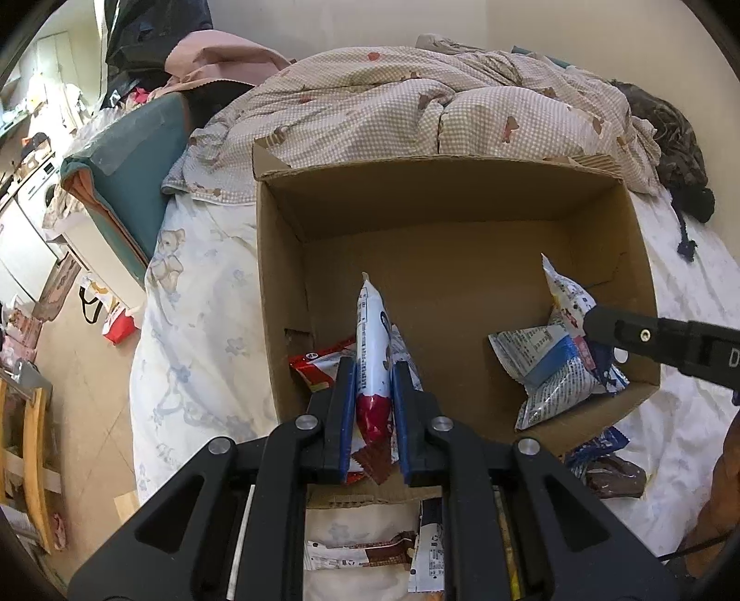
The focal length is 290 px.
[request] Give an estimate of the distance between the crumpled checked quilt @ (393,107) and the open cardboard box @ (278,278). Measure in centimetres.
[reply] 38.6 cm.
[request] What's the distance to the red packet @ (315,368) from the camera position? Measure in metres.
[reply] 0.151 m.
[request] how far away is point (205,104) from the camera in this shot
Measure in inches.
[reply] 22.1 in.
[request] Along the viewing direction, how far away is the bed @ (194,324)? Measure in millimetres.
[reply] 280 mm.
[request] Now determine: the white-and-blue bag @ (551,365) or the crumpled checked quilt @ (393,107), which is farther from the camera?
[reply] The crumpled checked quilt.
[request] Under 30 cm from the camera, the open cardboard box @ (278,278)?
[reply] Yes.
